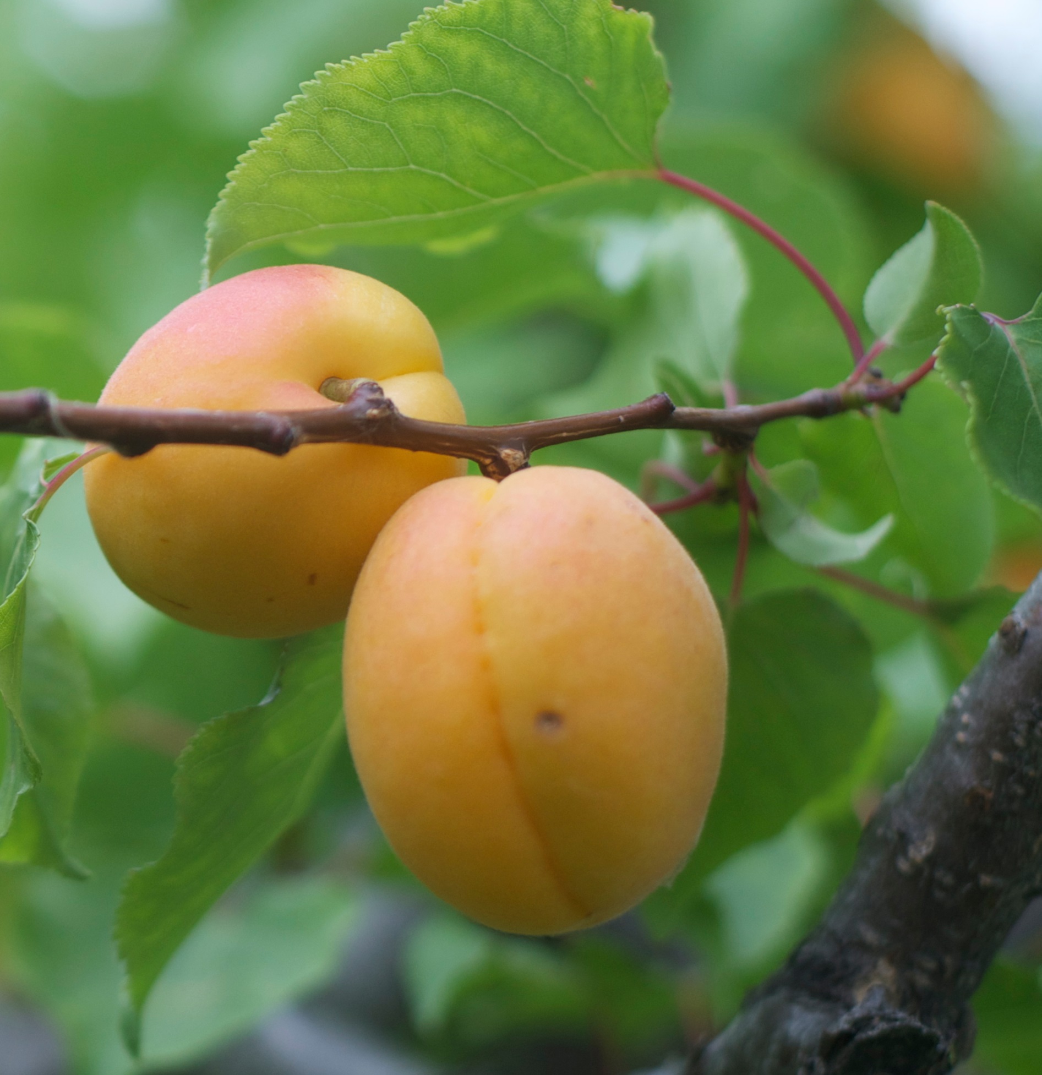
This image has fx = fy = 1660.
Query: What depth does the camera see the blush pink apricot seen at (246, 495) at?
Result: I'd estimate 7.2 in.
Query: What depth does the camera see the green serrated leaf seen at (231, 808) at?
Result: I'd estimate 8.4 in.
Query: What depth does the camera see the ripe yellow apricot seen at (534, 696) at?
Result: I'd estimate 6.8 in.
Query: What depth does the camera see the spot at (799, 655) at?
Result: I'd estimate 9.5 in.
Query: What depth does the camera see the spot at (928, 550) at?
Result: I'd estimate 10.1 in.
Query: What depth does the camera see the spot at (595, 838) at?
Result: I'd estimate 6.9 in.
